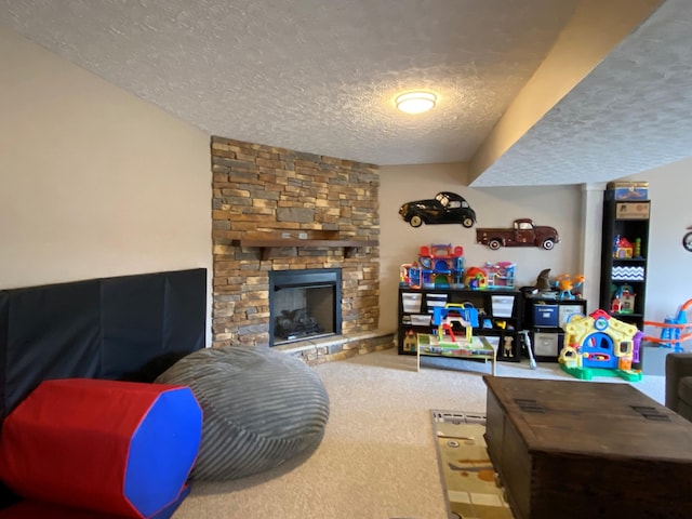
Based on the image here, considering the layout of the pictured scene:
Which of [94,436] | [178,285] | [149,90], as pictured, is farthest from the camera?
[178,285]

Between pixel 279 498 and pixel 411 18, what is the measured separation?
2278 mm

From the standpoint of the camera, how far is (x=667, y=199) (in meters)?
3.65

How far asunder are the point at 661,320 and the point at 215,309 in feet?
15.0

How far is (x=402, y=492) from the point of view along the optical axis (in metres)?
1.79

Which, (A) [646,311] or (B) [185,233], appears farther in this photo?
(A) [646,311]

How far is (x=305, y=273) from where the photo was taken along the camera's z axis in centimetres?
371

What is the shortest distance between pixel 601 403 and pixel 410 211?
276 cm

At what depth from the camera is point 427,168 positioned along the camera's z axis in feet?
13.6

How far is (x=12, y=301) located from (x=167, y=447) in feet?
3.02

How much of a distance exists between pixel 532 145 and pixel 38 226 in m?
2.87

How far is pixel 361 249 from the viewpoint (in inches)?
162

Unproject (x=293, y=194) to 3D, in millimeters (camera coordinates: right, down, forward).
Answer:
(-533, -665, 3578)

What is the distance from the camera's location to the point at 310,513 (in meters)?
1.66

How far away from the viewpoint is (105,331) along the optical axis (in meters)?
1.97

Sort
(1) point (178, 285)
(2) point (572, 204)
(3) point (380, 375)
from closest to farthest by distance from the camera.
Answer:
(1) point (178, 285)
(3) point (380, 375)
(2) point (572, 204)

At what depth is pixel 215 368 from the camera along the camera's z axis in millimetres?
2047

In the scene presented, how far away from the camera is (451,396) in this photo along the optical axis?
9.50 feet

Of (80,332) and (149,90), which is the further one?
(149,90)

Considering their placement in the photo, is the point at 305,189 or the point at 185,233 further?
the point at 305,189

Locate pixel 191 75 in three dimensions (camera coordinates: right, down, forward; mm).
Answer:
(-863, -1033, 1972)

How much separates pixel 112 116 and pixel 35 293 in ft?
3.77

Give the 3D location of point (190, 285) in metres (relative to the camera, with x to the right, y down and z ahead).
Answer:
(-1.19, 0.20, 2.71)
